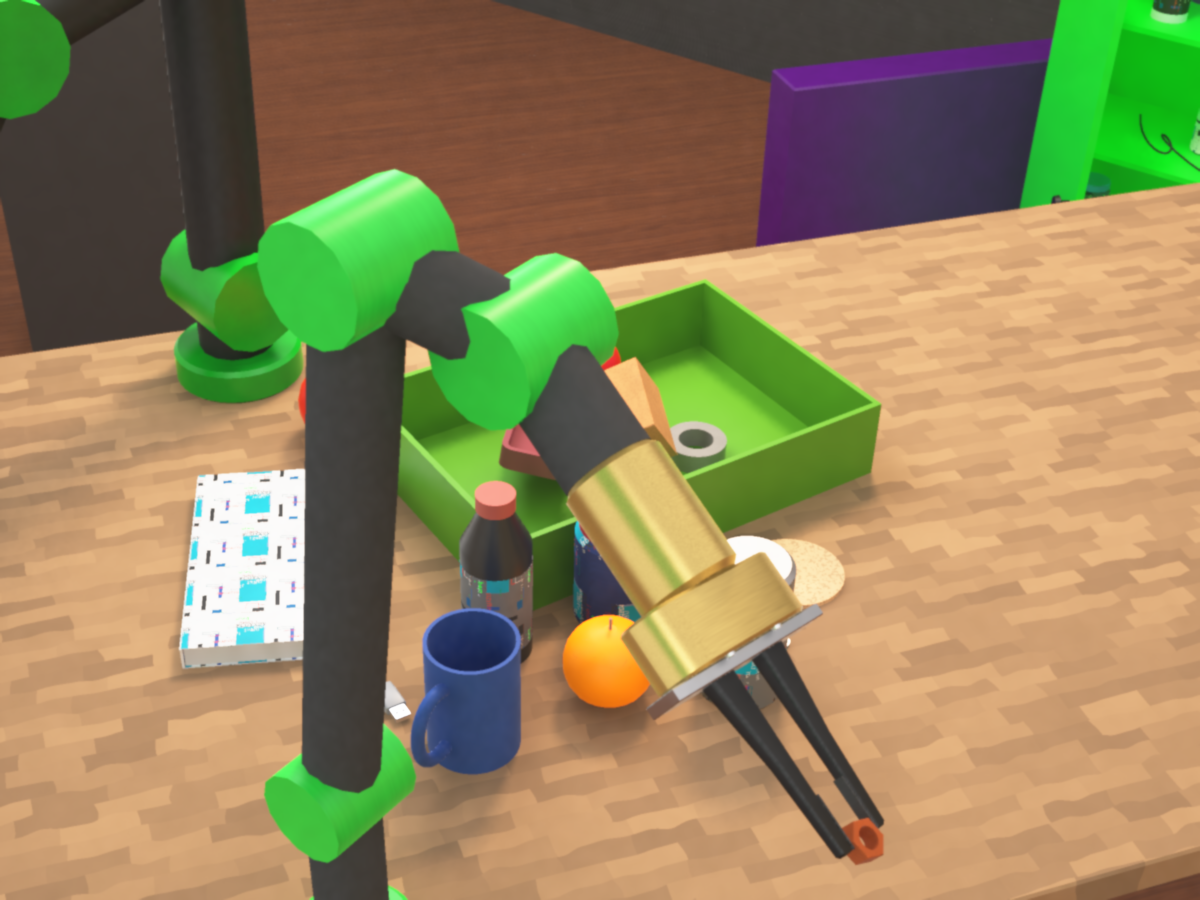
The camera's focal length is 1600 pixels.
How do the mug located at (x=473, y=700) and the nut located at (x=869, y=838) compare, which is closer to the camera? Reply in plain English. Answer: The nut, I think.
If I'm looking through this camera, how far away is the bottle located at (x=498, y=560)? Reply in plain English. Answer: 117 centimetres, roughly.
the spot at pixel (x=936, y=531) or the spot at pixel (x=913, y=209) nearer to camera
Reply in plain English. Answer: The nearer one is the spot at pixel (x=936, y=531).
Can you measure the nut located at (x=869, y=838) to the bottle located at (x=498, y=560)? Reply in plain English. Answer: The distance is about 54 centimetres.
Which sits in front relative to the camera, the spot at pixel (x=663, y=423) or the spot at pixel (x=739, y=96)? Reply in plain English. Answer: Pretty sure it's the spot at pixel (x=663, y=423).
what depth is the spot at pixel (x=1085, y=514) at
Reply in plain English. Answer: 141 centimetres from the camera.
